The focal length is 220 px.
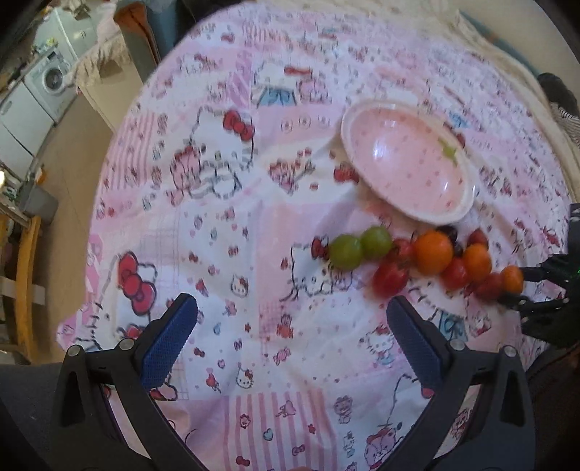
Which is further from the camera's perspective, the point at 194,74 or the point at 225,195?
the point at 194,74

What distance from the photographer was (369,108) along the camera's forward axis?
25.7cm

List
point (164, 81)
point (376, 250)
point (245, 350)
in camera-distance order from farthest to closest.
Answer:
point (164, 81) → point (376, 250) → point (245, 350)

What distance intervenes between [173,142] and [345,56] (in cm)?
35.6

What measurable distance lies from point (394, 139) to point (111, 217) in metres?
0.370

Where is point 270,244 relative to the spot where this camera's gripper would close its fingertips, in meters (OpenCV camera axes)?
(-0.017, -0.025, 0.057)

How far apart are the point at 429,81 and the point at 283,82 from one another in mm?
310

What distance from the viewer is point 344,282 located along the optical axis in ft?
0.619

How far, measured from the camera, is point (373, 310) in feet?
0.592

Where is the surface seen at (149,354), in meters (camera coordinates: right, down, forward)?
(-0.050, 0.043, 0.058)

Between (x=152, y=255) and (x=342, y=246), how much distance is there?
0.163 metres

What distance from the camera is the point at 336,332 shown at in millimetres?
168

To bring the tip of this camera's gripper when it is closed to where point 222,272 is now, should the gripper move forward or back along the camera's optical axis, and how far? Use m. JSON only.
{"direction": "forward", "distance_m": 0.048}

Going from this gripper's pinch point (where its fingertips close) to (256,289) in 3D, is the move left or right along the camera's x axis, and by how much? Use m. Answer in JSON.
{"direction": "left", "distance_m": 0.029}

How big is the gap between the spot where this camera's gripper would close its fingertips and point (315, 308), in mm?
58

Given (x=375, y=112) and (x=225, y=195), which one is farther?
(x=375, y=112)

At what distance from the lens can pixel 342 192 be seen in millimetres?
212

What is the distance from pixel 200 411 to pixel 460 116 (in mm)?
537

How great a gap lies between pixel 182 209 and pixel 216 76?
211 mm

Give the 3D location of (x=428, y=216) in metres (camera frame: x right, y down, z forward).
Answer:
(0.144, -0.017, 0.202)

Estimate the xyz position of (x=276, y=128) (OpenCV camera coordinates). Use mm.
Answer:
(-18, -123, 244)

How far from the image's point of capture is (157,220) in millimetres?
178

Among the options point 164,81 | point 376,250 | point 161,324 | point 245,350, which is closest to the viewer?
point 161,324

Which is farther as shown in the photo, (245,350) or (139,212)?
(139,212)

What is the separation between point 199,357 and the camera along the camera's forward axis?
0.147 meters

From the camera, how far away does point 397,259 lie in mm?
185

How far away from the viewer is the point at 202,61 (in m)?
0.249
